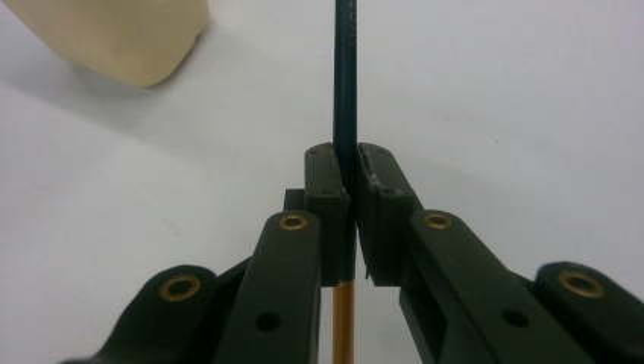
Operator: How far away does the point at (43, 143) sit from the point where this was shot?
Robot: 19.8cm
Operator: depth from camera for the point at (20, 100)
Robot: 21.0cm
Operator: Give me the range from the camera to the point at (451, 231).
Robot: 7.1cm
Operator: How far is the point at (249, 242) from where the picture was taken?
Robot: 17.5cm
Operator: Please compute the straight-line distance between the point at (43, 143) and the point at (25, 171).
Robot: 1.9cm
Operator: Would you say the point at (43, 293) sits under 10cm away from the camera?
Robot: nope
